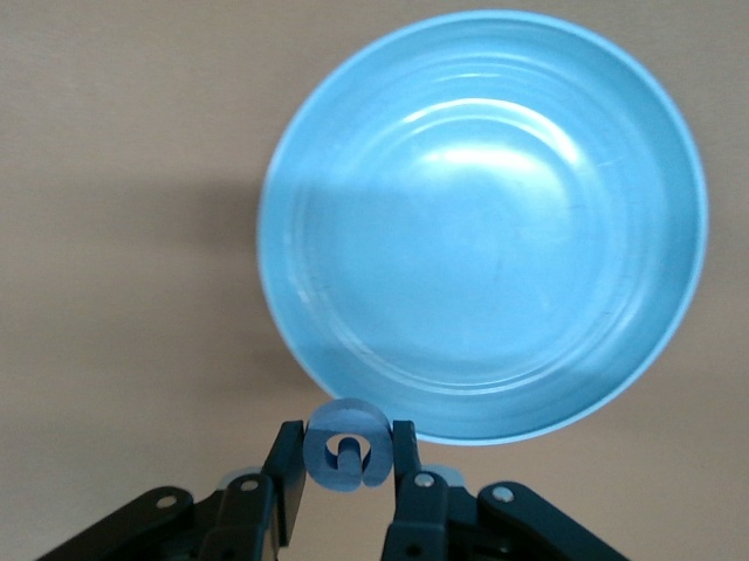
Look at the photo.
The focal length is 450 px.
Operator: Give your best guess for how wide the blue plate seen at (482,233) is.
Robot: Approx. 19.1 centimeters.
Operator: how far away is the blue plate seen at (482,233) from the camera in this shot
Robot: Approx. 21.9 centimeters.
